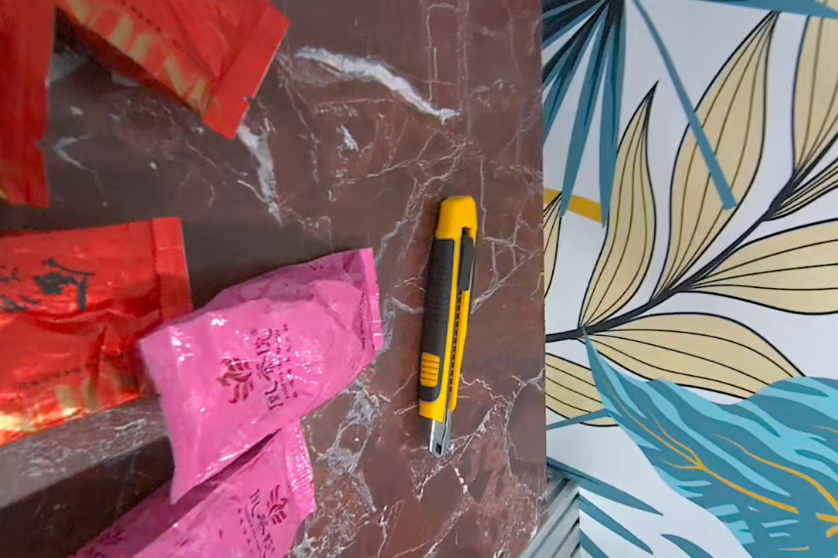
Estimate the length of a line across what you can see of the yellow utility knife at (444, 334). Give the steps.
Real size ≈ 15.4 cm
Edges: (434, 454), (457, 196)
Size in the image = √((457 − 434)² + (454 − 196)²) = 259 px
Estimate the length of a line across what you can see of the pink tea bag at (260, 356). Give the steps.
Real size ≈ 5.5 cm
Edges: (219, 293), (300, 418)
Size in the image = √((300 − 219)² + (418 − 293)²) = 149 px
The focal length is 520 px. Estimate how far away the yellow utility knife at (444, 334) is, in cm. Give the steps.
Distance = focal length × real size ÷ size in the image = 520 × 15.4 ÷ 259 = 30.9 cm
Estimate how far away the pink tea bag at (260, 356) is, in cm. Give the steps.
Distance = focal length × real size ÷ size in the image = 520 × 5.5 ÷ 149 = 19.2 cm
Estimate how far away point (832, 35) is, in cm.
36.5
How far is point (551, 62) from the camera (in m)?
0.492
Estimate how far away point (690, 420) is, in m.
0.484
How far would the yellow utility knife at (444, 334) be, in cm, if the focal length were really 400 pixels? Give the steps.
Distance = focal length × real size ÷ size in the image = 400 × 15.4 ÷ 259 = 23.8 cm
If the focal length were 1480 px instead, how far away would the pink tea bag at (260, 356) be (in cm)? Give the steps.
Distance = focal length × real size ÷ size in the image = 1480 × 5.5 ÷ 149 = 54.6 cm
